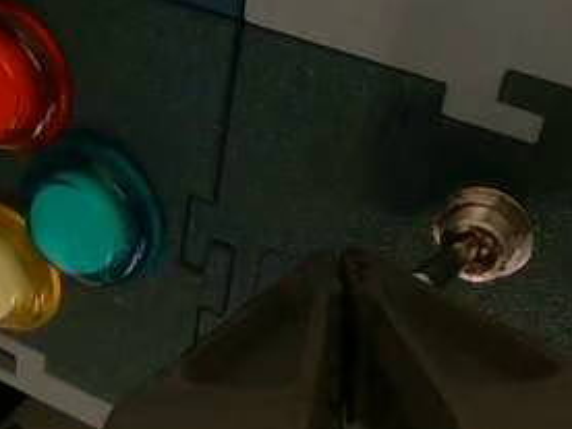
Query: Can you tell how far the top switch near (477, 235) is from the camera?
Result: 14.7 centimeters
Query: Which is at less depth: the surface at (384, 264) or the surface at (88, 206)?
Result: The surface at (384, 264)
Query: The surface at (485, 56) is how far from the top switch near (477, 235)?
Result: 3.0 centimeters
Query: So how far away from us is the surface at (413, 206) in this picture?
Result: 15.5 centimeters
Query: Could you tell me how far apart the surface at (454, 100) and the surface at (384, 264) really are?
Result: 3.2 centimeters
